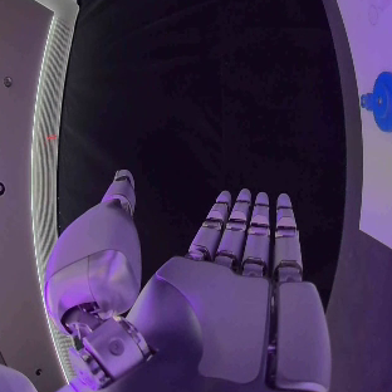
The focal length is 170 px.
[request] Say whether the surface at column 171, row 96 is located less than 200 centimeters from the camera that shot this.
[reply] Yes.
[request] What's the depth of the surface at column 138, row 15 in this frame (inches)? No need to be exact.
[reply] 27 inches.
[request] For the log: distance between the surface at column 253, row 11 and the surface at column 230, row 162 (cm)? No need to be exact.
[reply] 51 centimeters.
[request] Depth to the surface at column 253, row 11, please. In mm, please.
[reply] 497 millimeters.
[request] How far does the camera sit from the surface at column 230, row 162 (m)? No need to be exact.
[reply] 0.62 meters.
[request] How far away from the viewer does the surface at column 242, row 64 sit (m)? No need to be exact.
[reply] 0.55 meters.
